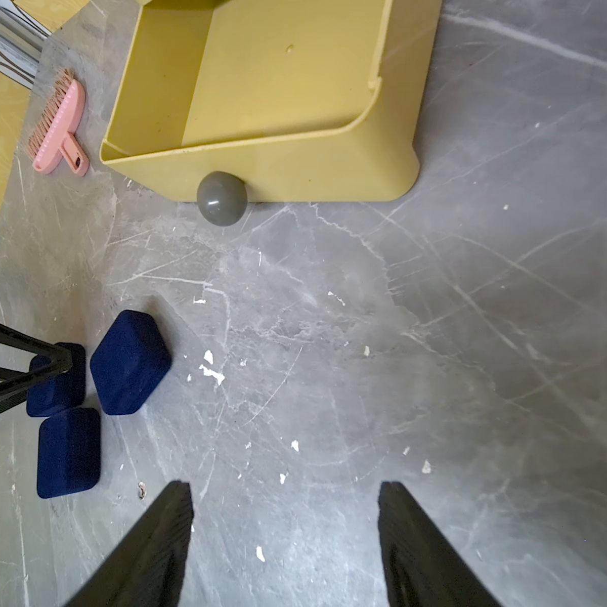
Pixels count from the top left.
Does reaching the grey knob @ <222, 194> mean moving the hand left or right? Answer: left
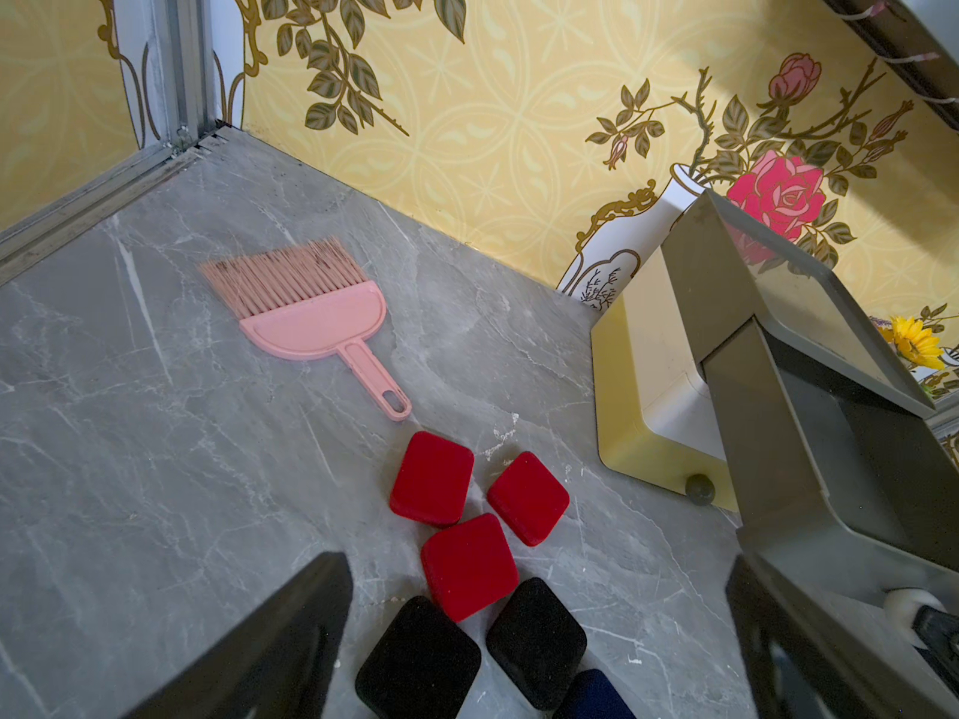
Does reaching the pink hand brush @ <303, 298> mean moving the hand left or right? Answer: left
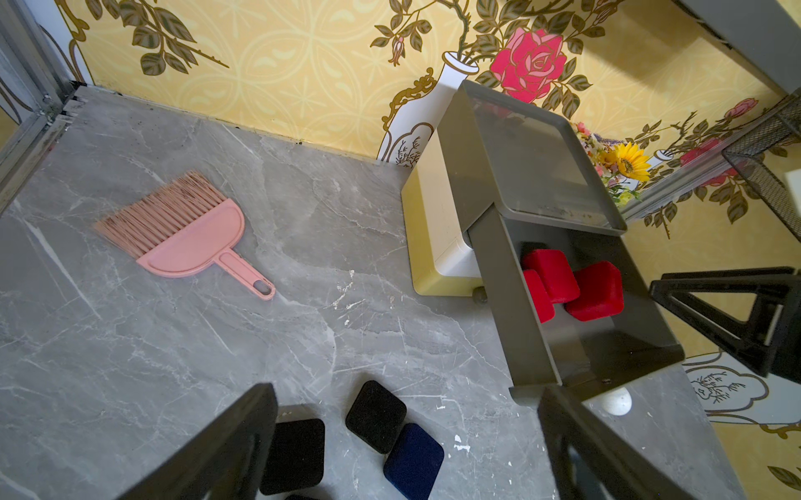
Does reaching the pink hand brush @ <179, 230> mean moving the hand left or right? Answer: left
